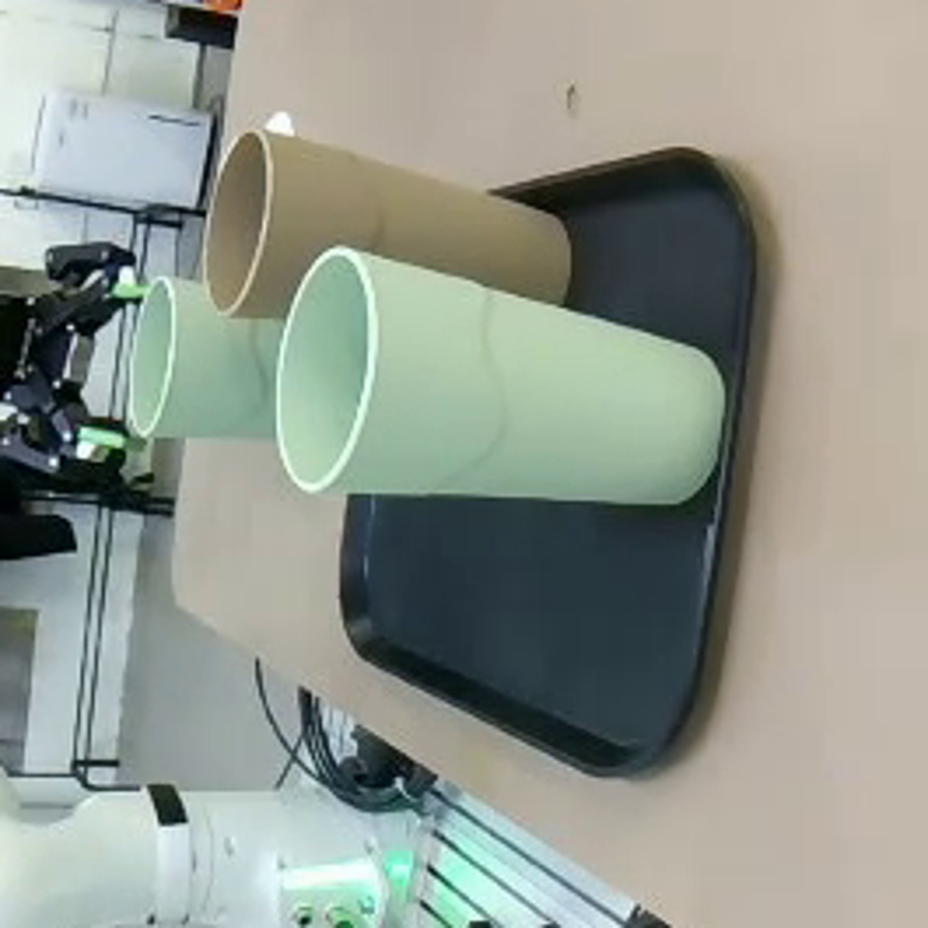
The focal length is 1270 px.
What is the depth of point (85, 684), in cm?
437.5
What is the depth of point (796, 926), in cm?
42.3
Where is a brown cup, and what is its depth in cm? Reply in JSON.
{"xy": [292, 201], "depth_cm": 50.7}
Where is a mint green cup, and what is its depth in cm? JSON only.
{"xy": [425, 383], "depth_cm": 40.9}
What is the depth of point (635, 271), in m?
0.529
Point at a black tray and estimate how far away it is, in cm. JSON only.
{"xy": [541, 614], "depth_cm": 59.4}
